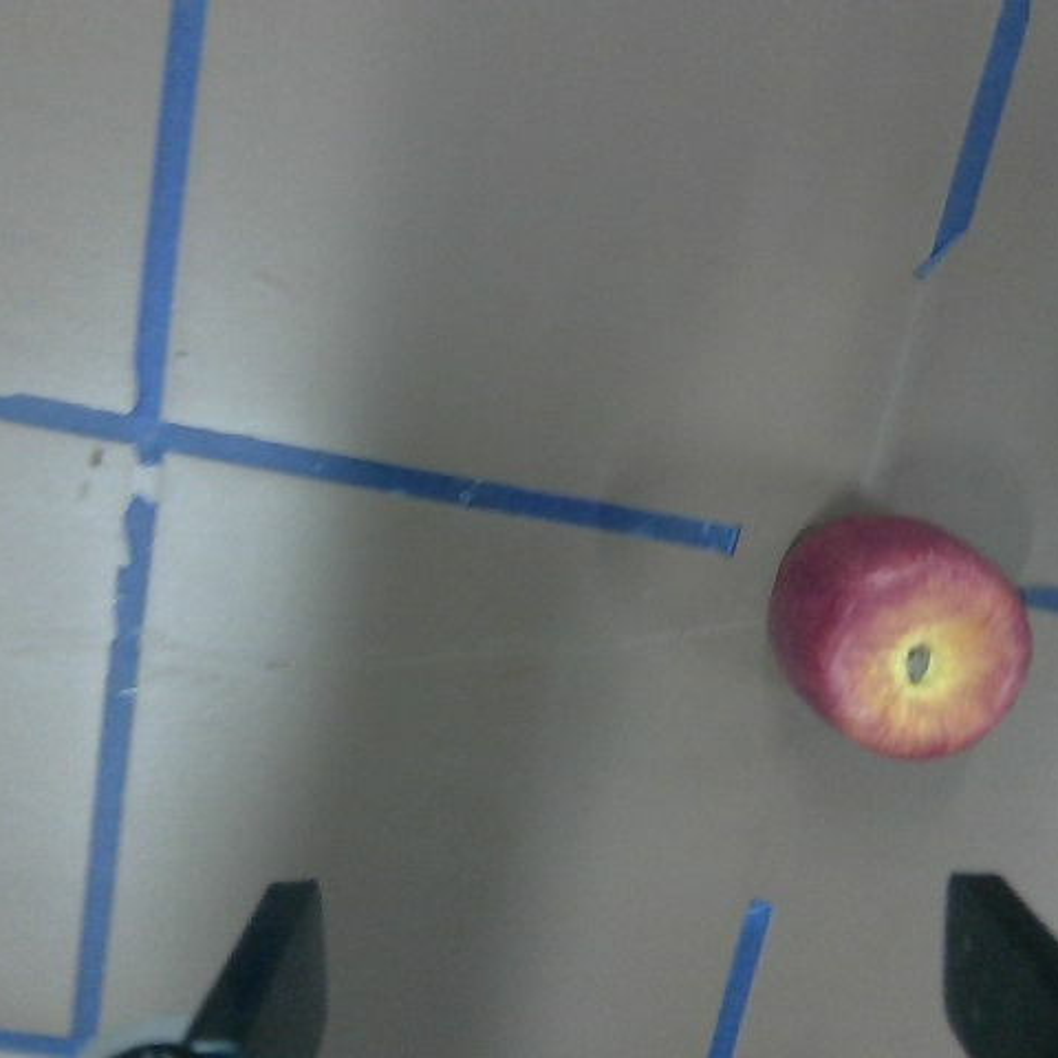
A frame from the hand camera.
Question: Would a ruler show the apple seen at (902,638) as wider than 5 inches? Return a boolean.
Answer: false

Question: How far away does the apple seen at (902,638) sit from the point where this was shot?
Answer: ~30 centimeters

